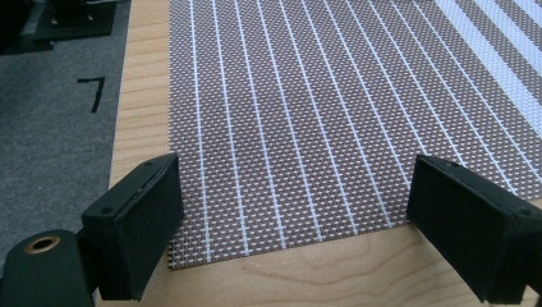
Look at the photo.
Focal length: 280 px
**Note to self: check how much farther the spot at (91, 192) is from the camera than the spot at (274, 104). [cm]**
Approx. 66.3 cm

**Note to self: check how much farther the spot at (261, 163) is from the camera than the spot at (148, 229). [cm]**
Approx. 4.1 cm

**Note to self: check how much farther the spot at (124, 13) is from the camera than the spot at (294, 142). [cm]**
Approx. 106.7 cm

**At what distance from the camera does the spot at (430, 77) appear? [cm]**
Approx. 13.2 cm

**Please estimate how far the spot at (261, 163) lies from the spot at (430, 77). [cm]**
Approx. 9.2 cm

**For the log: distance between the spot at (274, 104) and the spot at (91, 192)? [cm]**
Approx. 85.0 cm

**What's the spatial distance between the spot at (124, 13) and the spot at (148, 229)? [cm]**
Approx. 140.8 cm

